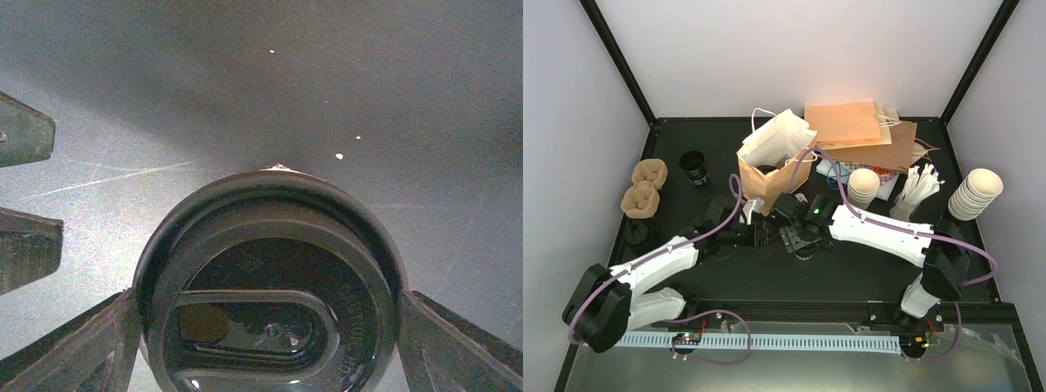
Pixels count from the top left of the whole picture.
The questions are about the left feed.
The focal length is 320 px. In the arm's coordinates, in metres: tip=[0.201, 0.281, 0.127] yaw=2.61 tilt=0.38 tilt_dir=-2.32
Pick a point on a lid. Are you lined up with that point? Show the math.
Lid: at (270, 246)
Where the gripper would land: (267, 308)
Gap right in the picture: about 0.000 m
Gap up in the picture: about 0.021 m
Picture right, in the arm's axes = (cos(yaw), sin(yaw)) = (cos(2.61), sin(2.61)) = (-0.862, 0.507)
Picture up, in the arm's axes = (-sin(yaw), cos(yaw)) = (-0.507, -0.862)
Move = gap right * picture right + gap up * picture up = 0.000 * (-0.862, 0.507) + 0.021 * (-0.507, -0.862) = (-0.011, -0.018) m
Goal = tip + move = (0.201, 0.281) + (-0.011, -0.018) = (0.190, 0.263) m
Length of the move = sqrt((-0.011)^2 + (-0.018)^2) = 0.021 m
Lined up (within 0.02 m)? 0.021 >= 0.02, so no
